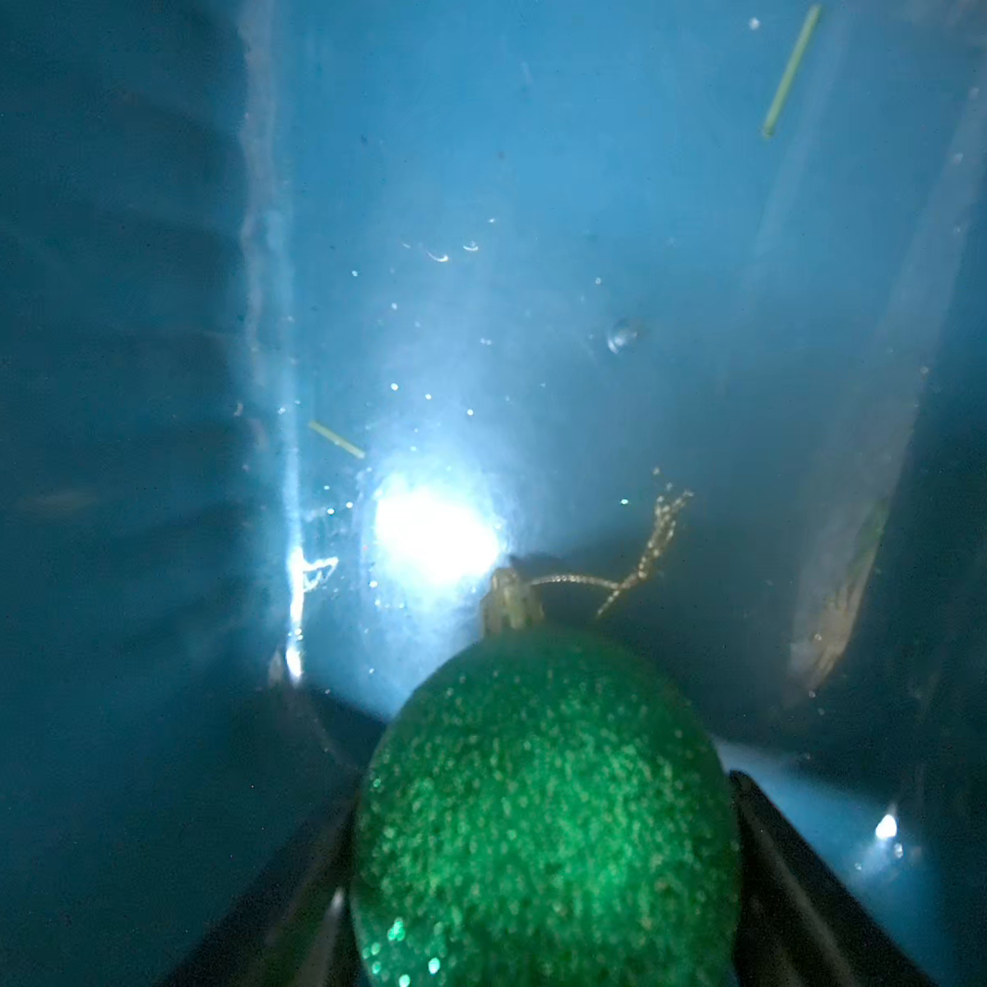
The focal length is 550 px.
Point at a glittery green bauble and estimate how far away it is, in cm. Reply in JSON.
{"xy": [548, 824], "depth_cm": 6.5}
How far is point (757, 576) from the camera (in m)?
0.099
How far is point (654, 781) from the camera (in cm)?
6.8
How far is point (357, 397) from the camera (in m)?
0.107
